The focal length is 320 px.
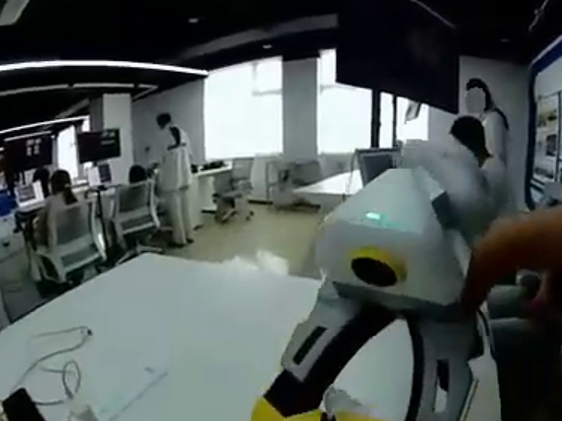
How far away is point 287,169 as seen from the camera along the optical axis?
499.6 cm

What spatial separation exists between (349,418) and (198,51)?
5505 millimetres

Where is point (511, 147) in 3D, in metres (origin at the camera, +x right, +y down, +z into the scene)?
(3.162, -1.050, 3.538)

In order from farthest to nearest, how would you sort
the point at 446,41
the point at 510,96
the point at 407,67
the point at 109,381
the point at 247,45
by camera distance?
the point at 247,45, the point at 510,96, the point at 446,41, the point at 407,67, the point at 109,381

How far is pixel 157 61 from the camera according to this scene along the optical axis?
454.9 cm

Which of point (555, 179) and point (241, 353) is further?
point (555, 179)

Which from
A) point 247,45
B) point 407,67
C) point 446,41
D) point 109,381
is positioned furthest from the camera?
point 247,45

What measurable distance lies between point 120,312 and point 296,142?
4686 mm

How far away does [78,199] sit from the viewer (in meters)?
2.238

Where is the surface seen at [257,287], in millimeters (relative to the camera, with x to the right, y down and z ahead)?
(-65, 204, 831)

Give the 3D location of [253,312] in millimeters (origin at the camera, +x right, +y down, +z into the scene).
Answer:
(-68, 234, 705)

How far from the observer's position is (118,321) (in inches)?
26.97

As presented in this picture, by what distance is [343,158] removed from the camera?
469.2cm

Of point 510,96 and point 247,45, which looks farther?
point 247,45

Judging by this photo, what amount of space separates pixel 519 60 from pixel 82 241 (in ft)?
18.424

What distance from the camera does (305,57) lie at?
191.22 inches

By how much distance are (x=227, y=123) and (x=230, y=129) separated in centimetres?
13.5

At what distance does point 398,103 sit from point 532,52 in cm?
318.2

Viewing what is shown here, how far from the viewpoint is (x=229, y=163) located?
505.4cm

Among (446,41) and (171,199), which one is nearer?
(446,41)

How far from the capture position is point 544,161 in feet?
9.023

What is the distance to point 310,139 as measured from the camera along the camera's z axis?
16.567 ft

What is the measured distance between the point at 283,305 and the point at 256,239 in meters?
3.087
